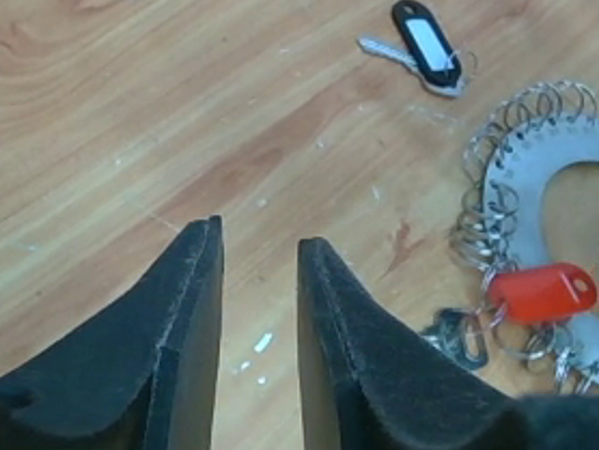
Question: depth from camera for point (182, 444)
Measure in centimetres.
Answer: The camera is 10.0 centimetres from point (182, 444).

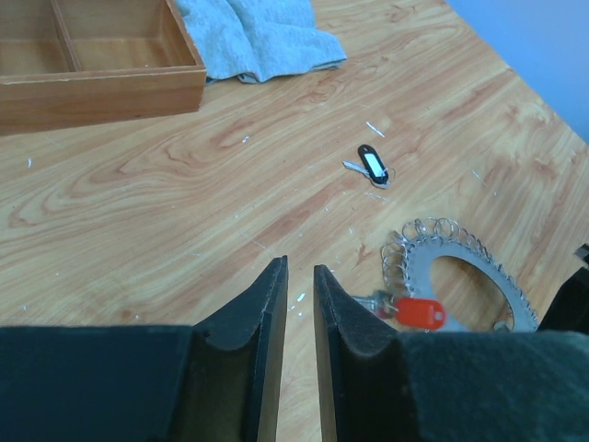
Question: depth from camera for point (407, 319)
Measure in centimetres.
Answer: The camera is 29.8 centimetres from point (407, 319).

